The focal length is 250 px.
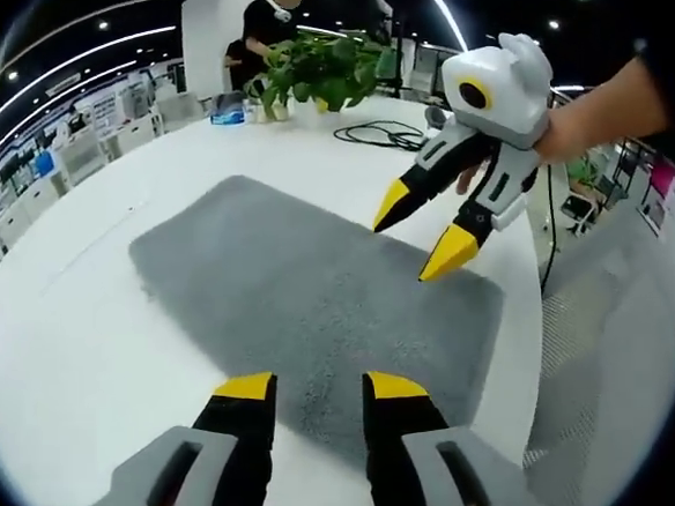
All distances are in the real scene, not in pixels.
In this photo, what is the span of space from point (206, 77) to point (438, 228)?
3.463 meters

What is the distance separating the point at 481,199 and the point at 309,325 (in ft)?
0.503

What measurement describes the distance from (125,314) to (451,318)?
1.012 feet

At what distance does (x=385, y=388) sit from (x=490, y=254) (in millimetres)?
245

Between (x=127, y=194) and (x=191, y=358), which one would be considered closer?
(x=191, y=358)

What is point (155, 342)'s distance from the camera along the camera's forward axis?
153mm

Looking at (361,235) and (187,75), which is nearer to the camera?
(361,235)

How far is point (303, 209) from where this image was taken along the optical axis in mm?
301

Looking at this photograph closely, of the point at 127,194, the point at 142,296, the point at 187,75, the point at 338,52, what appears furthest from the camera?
the point at 187,75

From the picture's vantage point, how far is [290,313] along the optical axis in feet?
0.614

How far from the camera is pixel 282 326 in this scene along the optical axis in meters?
0.178

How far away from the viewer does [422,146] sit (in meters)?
0.509

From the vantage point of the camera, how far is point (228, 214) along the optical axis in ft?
0.951

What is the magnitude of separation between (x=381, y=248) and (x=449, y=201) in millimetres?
174

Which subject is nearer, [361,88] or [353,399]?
[353,399]

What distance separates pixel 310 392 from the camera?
0.141 m

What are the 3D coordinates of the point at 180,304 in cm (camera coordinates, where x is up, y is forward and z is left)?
(-4.5, 18.4, 14.0)

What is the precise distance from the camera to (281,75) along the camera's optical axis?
1.619ft

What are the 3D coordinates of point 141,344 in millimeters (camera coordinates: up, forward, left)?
(-77, 149, 168)

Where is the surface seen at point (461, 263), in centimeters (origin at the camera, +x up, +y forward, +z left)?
(-0.7, 14.7, -8.2)

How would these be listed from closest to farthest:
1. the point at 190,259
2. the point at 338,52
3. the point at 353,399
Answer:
the point at 353,399 → the point at 190,259 → the point at 338,52

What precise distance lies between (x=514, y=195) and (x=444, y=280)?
119mm

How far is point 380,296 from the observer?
0.674 feet
